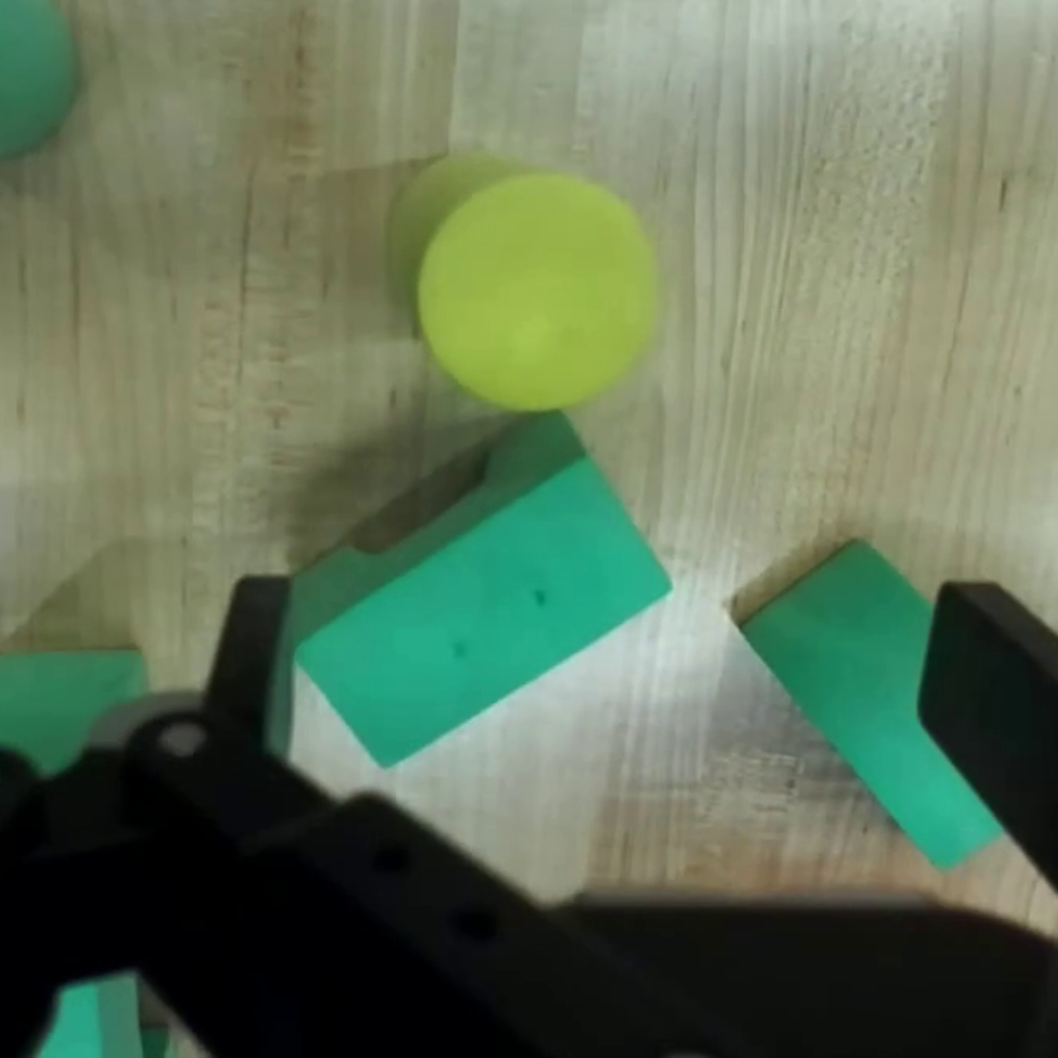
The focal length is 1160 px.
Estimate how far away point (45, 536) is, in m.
0.273
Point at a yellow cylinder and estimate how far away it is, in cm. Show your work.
Pixel: (539, 290)
Endpoints: (489, 399), (548, 173)
Apparent size = √((548 − 489)² + (399 − 173)²) = 234 px
True size ≈ 3.6 cm
Depth = focal length × true size ÷ apparent size = 1160 × 3.6 ÷ 234 = 17.8 cm
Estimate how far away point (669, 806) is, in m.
0.304
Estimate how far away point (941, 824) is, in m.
0.259
